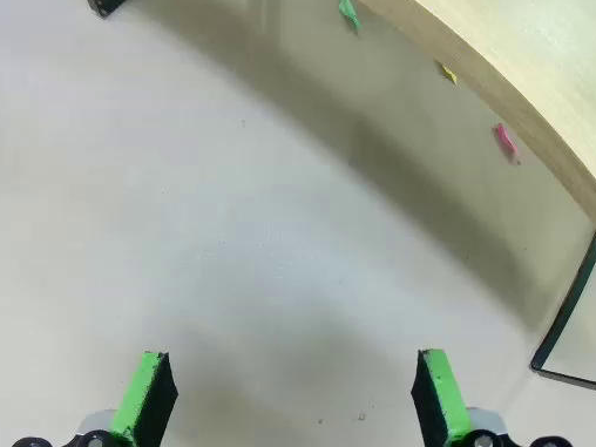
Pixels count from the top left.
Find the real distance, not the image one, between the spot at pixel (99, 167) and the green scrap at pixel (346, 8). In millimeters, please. 200 mm
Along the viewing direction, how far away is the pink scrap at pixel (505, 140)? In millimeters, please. 283 mm
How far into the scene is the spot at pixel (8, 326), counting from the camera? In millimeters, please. 215 mm
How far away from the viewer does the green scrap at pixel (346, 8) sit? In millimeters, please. 277 mm
